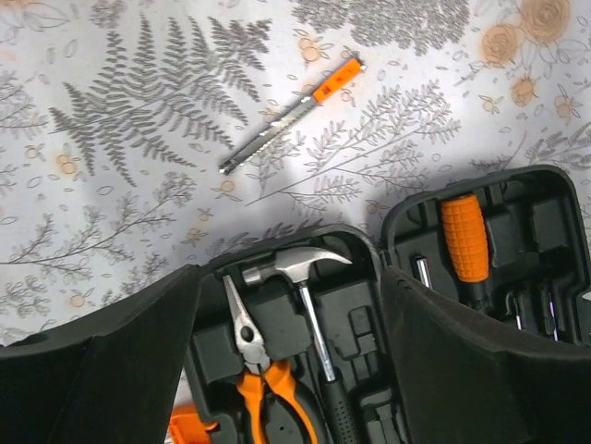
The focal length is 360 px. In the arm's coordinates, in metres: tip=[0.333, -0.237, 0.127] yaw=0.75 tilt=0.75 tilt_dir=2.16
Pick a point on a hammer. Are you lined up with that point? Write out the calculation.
Hammer: at (292, 263)
Going straight down, the gripper lands at: (272, 238)
Error right in the image ~ 0.013 m
Error up in the image ~ -0.018 m
Image right, in the arm's axes = (cos(yaw), sin(yaw)) = (cos(0.75), sin(0.75)) = (0.732, 0.682)
Image up, in the arm's axes = (-sin(yaw), cos(yaw)) = (-0.682, 0.732)
Move = error right * image right + error up * image up = 0.013 * (0.732, 0.682) + (-0.018) * (-0.682, 0.732) = (0.022, -0.004) m
New position = tip + move = (0.333, -0.237) + (0.022, -0.004) = (0.355, -0.241) m
Distance to move = sqrt(0.022**2 + (-0.004)**2) = 0.022 m
Lined up (within 0.02 m)? 0.022 >= 0.02, so no
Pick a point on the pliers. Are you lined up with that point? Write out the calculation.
Pliers: at (261, 370)
Going straight down, the gripper lands at: (272, 238)
Error right in the image ~ -0.008 m
Error up in the image ~ -0.097 m
Image right, in the arm's axes = (cos(yaw), sin(yaw)) = (cos(0.75), sin(0.75)) = (0.732, 0.682)
Image up, in the arm's axes = (-sin(yaw), cos(yaw)) = (-0.682, 0.732)
Move = error right * image right + error up * image up = -0.008 * (0.732, 0.682) + (-0.097) * (-0.682, 0.732) = (0.060, -0.076) m
New position = tip + move = (0.333, -0.237) + (0.060, -0.076) = (0.393, -0.313) m
Distance to move = sqrt(0.060**2 + (-0.076)**2) = 0.097 m
Lined up (within 0.02 m)? 0.097 >= 0.02, so no
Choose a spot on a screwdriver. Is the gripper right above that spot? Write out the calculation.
Screwdriver: at (464, 230)
Going straight down, the gripper lands at: (272, 238)
Error right in the image ~ 0.134 m
Error up in the image ~ 0.002 m
Image right, in the arm's axes = (cos(yaw), sin(yaw)) = (cos(0.75), sin(0.75)) = (0.732, 0.682)
Image up, in the arm's axes = (-sin(yaw), cos(yaw)) = (-0.682, 0.732)
Move = error right * image right + error up * image up = 0.134 * (0.732, 0.682) + 0.002 * (-0.682, 0.732) = (0.097, 0.093) m
New position = tip + move = (0.333, -0.237) + (0.097, 0.093) = (0.430, -0.144) m
Distance to move = sqrt(0.097**2 + 0.093**2) = 0.134 m
Lined up (within 0.02 m)? 0.134 >= 0.02, so no
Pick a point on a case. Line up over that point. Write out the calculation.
Case: at (538, 253)
Going straight down, the gripper lands at: (272, 238)
Error right in the image ~ 0.208 m
Error up in the image ~ -0.020 m
Image right, in the arm's axes = (cos(yaw), sin(yaw)) = (cos(0.75), sin(0.75)) = (0.732, 0.682)
Image up, in the arm's axes = (-sin(yaw), cos(yaw)) = (-0.682, 0.732)
Move = error right * image right + error up * image up = 0.208 * (0.732, 0.682) + (-0.020) * (-0.682, 0.732) = (0.166, 0.127) m
New position = tip + move = (0.333, -0.237) + (0.166, 0.127) = (0.499, -0.110) m
Distance to move = sqrt(0.166**2 + 0.127**2) = 0.209 m
Lined up before moving (within 0.02 m)? 0.209 >= 0.02, so no
